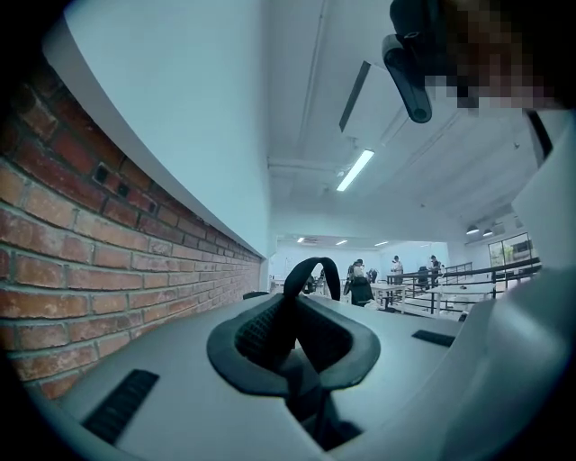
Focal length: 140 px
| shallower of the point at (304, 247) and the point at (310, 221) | The point at (310, 221) |
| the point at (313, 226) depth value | 330 centimetres |
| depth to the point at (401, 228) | 320 centimetres |
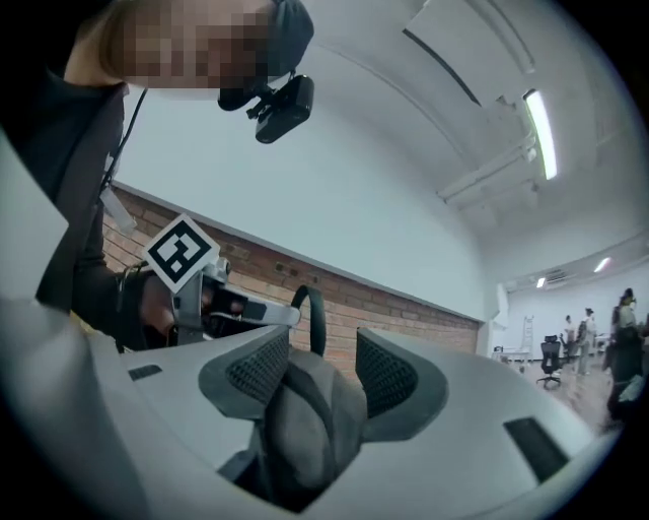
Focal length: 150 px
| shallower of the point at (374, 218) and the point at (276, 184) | The point at (276, 184) |
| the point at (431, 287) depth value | 98 centimetres |
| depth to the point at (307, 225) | 67 centimetres |
